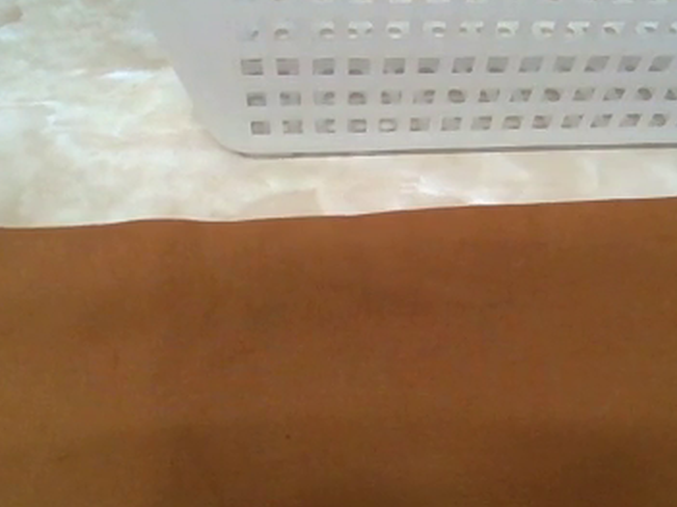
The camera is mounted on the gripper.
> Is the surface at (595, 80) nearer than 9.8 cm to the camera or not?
nope
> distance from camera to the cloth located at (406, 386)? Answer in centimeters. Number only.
20.6
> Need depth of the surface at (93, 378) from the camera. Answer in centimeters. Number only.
21.0
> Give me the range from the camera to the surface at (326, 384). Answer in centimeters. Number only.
20.7
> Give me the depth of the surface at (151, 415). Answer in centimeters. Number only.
20.1
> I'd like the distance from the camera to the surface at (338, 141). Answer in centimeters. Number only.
26.6
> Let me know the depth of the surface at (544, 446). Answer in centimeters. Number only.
19.1
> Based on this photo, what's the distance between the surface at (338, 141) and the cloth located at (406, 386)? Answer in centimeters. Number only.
9.8
